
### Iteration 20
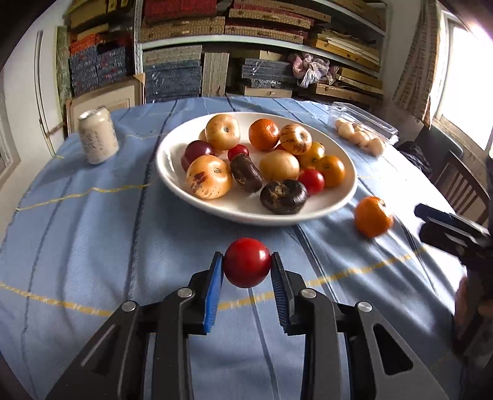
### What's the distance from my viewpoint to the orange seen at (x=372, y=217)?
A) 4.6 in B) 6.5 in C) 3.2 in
B) 6.5 in

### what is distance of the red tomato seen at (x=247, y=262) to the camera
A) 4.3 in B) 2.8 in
A) 4.3 in

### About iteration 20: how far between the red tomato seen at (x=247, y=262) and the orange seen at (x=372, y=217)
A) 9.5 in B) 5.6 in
B) 5.6 in


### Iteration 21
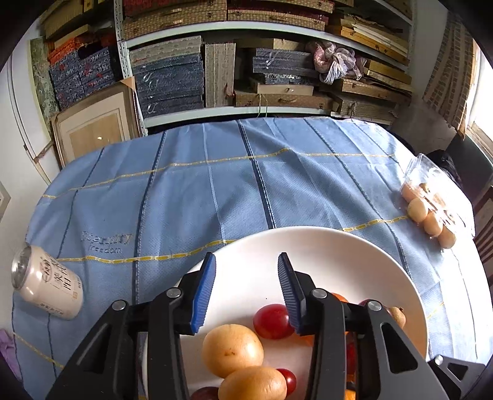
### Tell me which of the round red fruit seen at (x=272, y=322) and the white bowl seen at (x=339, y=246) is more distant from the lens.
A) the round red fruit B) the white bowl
B) the white bowl

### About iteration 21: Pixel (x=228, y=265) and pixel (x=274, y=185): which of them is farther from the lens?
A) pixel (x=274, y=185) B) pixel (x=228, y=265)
A) pixel (x=274, y=185)

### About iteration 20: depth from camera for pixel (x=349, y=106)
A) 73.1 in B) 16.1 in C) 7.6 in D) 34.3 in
B) 16.1 in

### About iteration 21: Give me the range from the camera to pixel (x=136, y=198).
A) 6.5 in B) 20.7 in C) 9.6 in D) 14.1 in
C) 9.6 in

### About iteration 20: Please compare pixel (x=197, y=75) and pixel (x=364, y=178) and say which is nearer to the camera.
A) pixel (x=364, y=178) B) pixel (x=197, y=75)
A) pixel (x=364, y=178)

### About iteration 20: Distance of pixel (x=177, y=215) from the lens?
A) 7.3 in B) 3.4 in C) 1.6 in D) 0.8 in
A) 7.3 in

